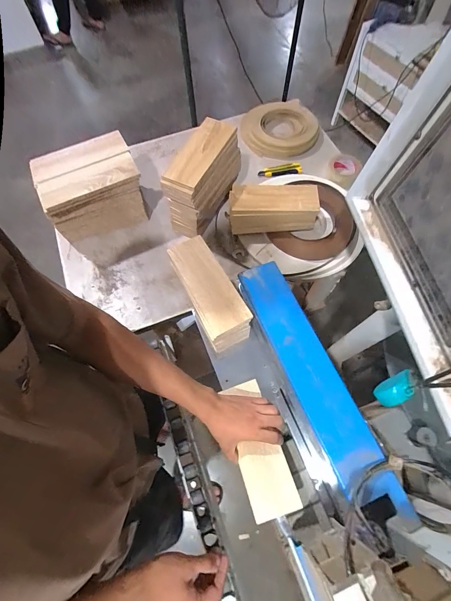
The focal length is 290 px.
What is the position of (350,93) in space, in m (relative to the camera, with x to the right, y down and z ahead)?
(0.946, -1.562, 2.168)

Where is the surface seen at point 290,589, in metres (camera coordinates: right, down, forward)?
(0.280, 1.244, 1.238)

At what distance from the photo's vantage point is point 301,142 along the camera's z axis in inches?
40.35

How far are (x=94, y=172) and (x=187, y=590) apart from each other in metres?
0.88

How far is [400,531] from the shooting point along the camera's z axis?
518 mm

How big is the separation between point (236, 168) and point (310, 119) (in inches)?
16.91

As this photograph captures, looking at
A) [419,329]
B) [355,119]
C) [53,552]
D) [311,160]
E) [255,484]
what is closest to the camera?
[53,552]

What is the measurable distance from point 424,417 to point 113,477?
66.0cm

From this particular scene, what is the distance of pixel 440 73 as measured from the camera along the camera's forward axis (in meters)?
0.38

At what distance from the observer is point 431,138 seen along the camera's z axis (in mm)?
399

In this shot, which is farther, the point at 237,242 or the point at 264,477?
the point at 237,242

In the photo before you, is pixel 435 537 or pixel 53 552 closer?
pixel 53 552

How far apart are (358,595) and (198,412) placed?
0.33 metres

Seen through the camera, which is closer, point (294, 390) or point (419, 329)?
point (419, 329)

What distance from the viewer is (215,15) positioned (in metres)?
2.03

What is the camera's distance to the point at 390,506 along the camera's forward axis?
1.872 feet

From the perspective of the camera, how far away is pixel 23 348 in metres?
0.29

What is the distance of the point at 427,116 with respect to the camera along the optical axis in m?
0.41

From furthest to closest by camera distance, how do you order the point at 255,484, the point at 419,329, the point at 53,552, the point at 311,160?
the point at 311,160 → the point at 255,484 → the point at 419,329 → the point at 53,552

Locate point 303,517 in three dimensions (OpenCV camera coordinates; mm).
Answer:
(160, 446, 589)

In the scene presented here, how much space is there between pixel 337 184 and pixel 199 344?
0.90 metres

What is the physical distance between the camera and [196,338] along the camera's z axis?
4.608 feet

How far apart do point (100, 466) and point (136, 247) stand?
0.64 metres
